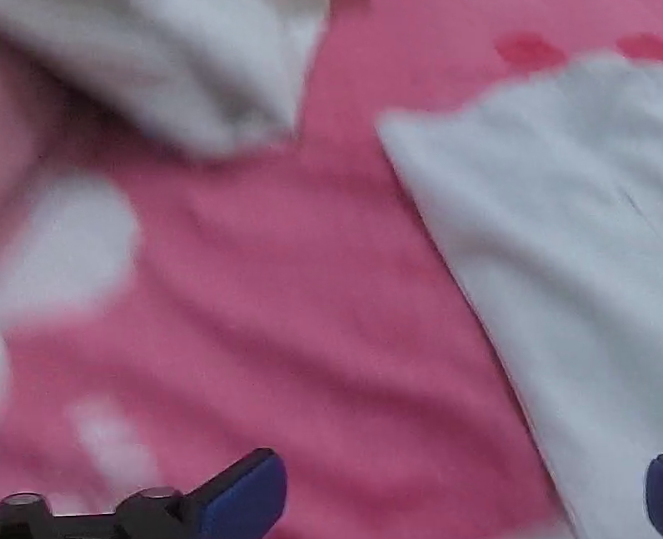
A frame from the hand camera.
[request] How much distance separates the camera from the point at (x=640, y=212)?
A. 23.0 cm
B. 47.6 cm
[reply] A
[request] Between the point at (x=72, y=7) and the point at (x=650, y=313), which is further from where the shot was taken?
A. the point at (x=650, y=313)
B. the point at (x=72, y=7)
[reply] B
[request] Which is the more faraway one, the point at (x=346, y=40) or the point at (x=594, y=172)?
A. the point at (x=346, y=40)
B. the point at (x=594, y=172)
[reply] A
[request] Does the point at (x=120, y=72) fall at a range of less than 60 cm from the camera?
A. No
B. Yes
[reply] B
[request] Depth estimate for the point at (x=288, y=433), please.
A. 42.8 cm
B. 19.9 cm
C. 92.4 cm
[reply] B
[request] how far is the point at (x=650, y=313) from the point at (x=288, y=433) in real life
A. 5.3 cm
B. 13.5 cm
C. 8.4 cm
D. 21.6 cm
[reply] B
